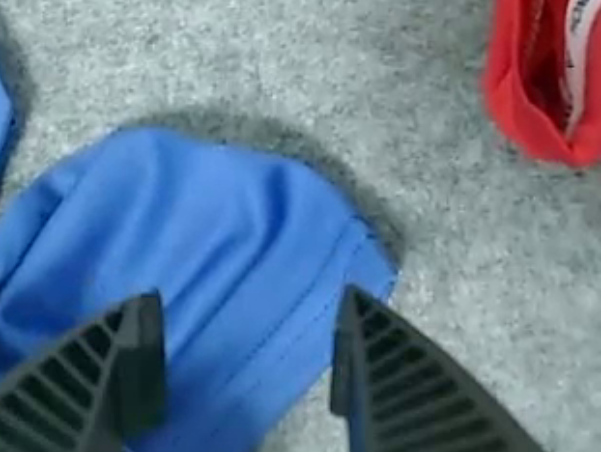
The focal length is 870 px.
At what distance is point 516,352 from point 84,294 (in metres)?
0.122

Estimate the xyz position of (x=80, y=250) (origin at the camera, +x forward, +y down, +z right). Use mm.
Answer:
(249, 7, -64)

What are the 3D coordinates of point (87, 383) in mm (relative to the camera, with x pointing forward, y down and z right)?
(109, 20, -27)

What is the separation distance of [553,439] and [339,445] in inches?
2.23

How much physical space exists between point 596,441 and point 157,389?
0.510 ft

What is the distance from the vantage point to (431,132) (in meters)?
0.245

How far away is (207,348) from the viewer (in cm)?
24.7

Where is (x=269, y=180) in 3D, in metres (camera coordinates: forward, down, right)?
(0.235, -0.012, -0.008)

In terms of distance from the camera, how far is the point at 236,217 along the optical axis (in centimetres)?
23.8

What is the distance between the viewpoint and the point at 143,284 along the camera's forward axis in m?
0.250

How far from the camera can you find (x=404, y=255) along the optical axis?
24.6 centimetres

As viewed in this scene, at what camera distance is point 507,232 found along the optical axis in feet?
0.797

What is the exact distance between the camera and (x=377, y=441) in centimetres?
10.0

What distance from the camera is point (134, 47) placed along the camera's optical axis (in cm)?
25.9

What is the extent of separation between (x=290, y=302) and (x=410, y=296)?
3.3 centimetres

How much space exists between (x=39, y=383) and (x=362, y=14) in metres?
0.169

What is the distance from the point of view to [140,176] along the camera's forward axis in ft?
0.804
